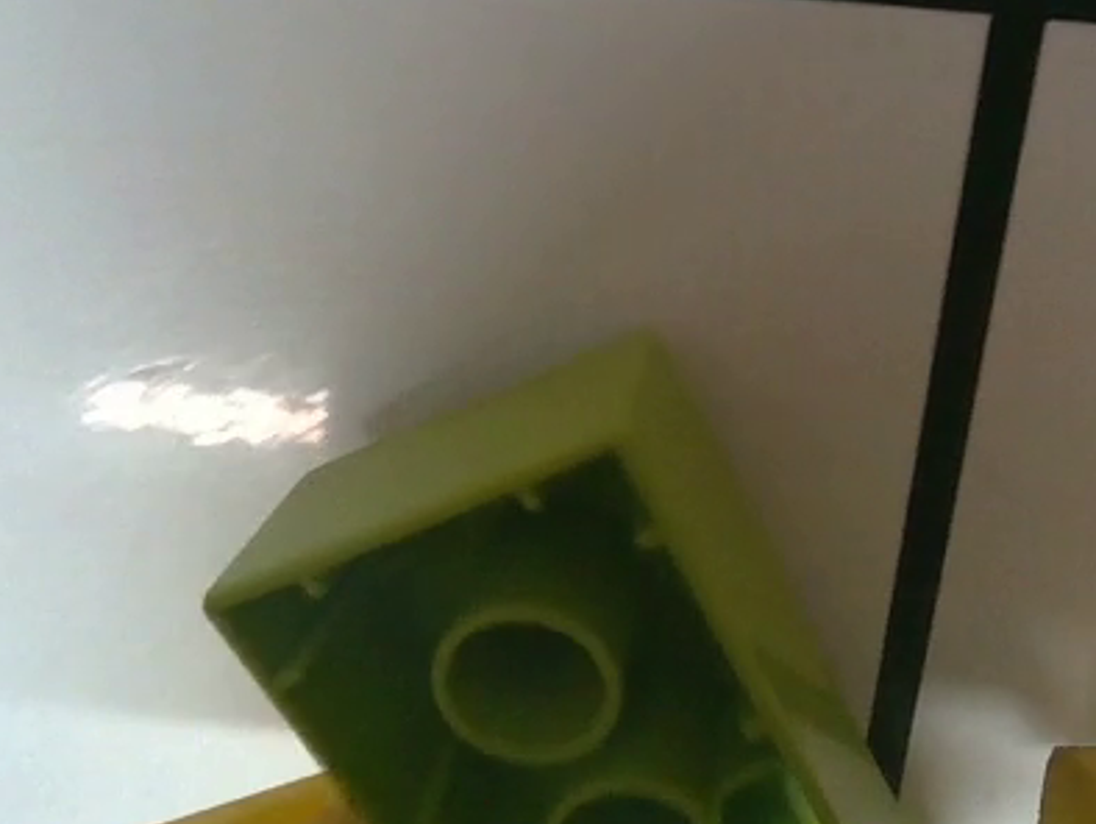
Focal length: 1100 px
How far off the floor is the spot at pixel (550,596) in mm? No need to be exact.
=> 23 millimeters
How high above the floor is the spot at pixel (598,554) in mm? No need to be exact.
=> 18 millimeters
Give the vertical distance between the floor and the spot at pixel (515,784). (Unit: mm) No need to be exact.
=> 20 millimeters
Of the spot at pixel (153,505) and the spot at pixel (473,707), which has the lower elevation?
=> the spot at pixel (153,505)
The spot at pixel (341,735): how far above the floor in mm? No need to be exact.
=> 24 millimeters
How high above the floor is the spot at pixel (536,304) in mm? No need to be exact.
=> 0 millimeters
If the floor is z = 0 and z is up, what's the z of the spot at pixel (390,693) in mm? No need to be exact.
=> 21 millimeters
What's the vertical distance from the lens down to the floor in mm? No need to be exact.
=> 81 millimeters
